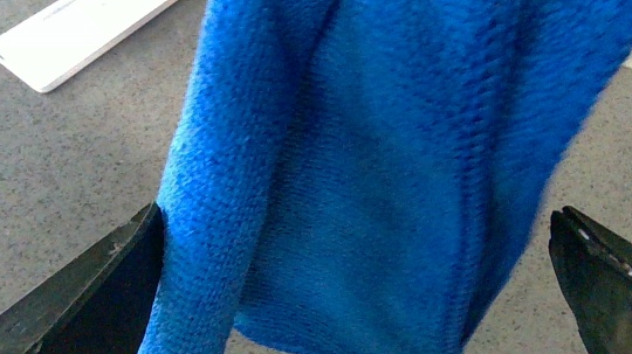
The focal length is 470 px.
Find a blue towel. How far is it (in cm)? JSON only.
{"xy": [430, 0], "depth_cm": 7.3}
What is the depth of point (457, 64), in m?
0.073
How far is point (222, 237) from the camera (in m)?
0.093
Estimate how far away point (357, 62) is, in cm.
8.5
